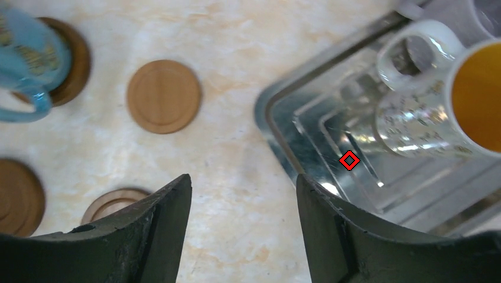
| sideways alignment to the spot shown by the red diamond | 12.0 cm right |
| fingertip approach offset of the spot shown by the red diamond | 9.7 cm |
